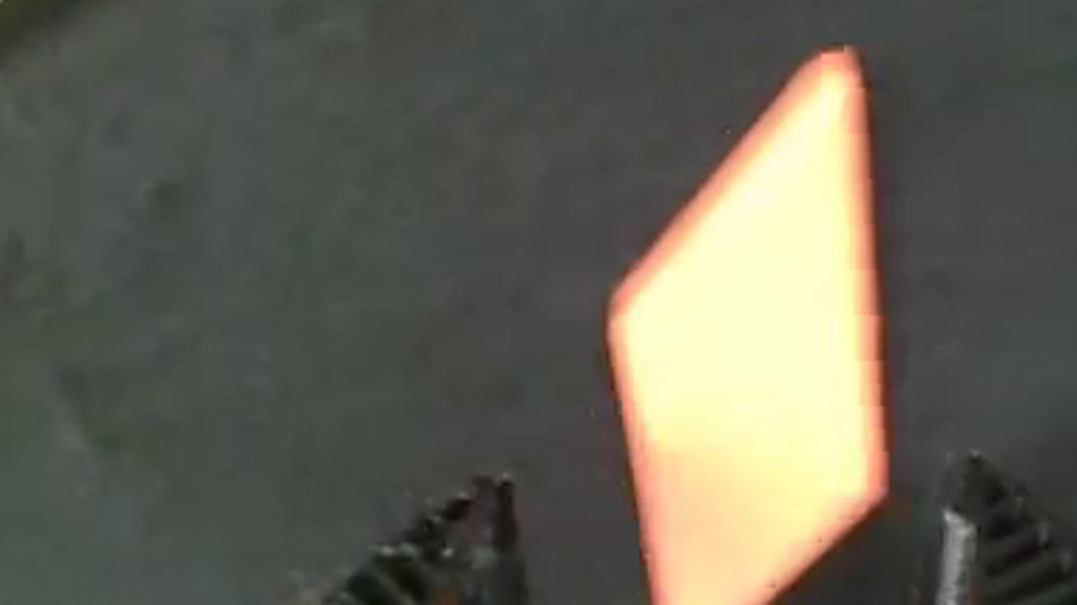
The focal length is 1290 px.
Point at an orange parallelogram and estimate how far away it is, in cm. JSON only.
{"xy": [743, 325], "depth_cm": 13.5}
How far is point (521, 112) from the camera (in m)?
0.131
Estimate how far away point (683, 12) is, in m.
0.126
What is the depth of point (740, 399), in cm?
13.9
